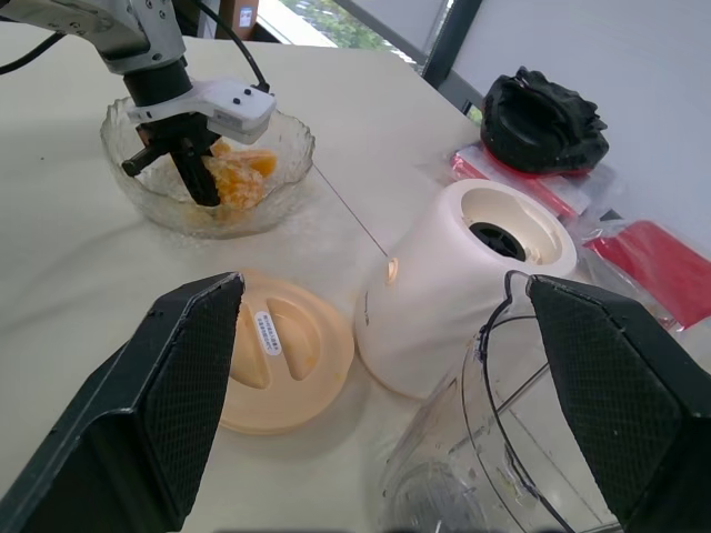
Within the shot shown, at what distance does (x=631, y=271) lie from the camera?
1.710ft

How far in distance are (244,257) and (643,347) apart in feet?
1.173

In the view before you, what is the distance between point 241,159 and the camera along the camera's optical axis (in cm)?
42.6

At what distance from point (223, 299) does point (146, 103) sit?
27.7 centimetres

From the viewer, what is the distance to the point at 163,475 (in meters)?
0.062

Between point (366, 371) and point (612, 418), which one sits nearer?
point (612, 418)

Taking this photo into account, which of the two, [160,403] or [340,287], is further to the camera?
[340,287]

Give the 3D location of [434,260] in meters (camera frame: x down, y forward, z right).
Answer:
(-0.002, 0.284, 0.053)

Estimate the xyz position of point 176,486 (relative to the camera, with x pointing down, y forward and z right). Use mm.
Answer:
(34, 66, -27)

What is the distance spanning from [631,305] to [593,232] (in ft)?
1.755

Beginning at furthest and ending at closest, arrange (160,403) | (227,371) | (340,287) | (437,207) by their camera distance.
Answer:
(340,287), (437,207), (227,371), (160,403)

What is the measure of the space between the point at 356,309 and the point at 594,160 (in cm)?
45.5

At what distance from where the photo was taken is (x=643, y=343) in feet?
0.218

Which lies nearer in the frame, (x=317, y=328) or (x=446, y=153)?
(x=317, y=328)

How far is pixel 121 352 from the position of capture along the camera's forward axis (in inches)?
2.54

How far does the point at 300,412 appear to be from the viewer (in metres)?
0.293

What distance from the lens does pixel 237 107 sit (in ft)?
1.021

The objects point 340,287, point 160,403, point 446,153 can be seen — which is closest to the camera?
point 160,403

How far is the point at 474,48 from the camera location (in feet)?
3.359

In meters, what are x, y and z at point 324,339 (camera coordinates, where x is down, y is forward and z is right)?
(0.058, 0.339, -0.021)

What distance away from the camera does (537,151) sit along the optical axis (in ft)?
1.822

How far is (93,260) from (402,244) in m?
0.242

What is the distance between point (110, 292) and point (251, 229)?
0.129 m
